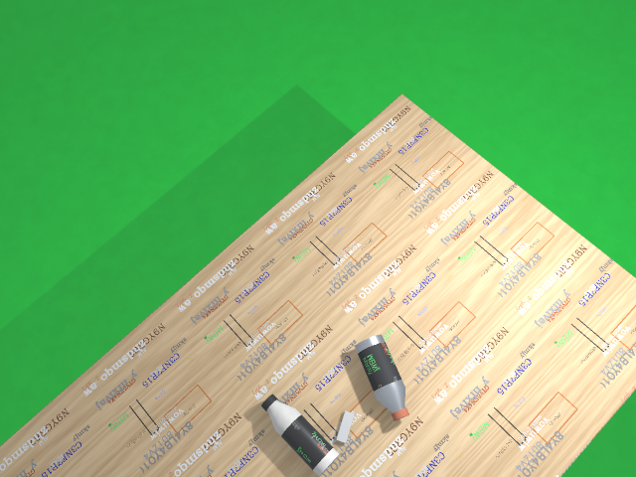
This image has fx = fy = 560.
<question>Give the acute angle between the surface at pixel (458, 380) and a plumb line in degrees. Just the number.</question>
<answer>90</answer>
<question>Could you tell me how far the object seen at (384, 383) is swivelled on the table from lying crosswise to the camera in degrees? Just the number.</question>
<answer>68</answer>
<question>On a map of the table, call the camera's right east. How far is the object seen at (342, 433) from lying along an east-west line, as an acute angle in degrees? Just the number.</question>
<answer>71</answer>
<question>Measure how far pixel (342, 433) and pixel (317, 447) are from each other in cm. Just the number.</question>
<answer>6.3</answer>
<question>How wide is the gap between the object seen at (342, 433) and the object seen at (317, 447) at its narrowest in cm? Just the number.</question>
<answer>1.5</answer>
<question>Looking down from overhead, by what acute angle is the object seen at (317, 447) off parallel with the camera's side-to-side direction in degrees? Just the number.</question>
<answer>44</answer>
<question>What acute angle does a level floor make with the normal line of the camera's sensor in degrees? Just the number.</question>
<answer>68</answer>
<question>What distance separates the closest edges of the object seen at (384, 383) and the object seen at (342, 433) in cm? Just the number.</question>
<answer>4.9</answer>
